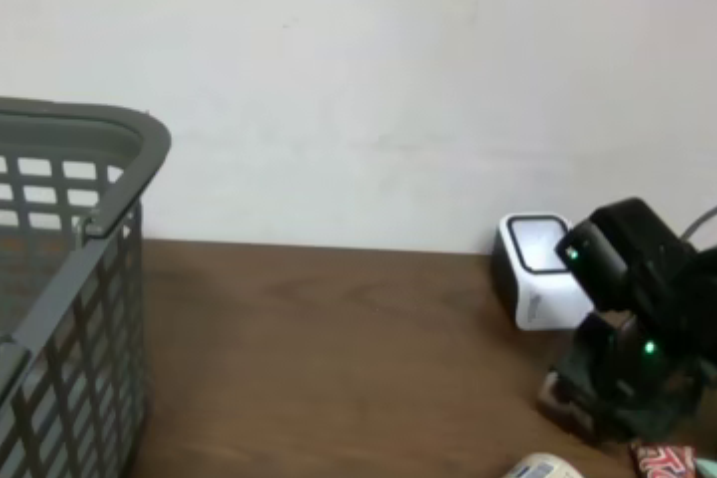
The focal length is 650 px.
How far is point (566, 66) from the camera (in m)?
0.700
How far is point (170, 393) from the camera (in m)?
0.622
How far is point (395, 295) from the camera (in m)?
0.759
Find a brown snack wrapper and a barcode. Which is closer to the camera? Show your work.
Brown snack wrapper: pixel (666, 461), depth: about 54.3 cm
Barcode: pixel (534, 473), depth: about 48.3 cm
Depths: 48.3 < 54.3
Answer: barcode
